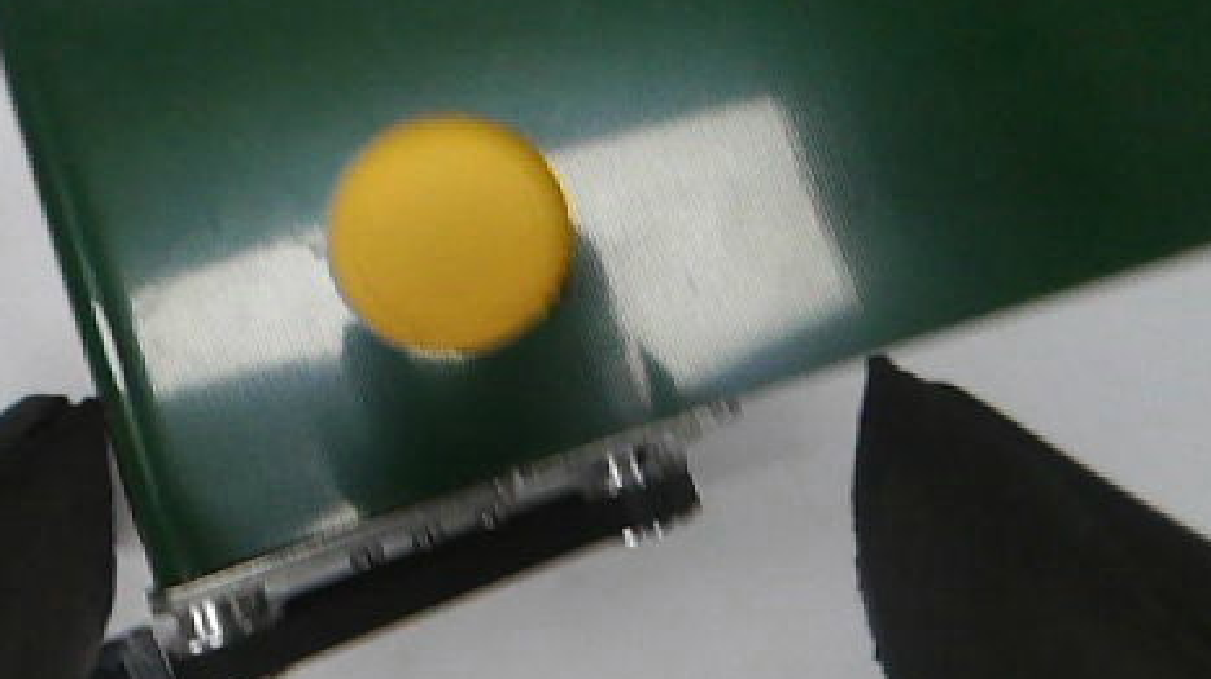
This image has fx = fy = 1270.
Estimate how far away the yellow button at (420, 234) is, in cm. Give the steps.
True size: about 3.7 cm
Endpoints: (328, 234), (571, 234)
Size in pixels = 571 - 328 = 243 px
Distance from the camera = focal length * true size / size in pixels = 1270 * 3.7 / 243 = 19.3 cm
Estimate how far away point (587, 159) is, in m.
0.27
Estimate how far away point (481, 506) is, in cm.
26.6
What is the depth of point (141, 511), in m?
0.27
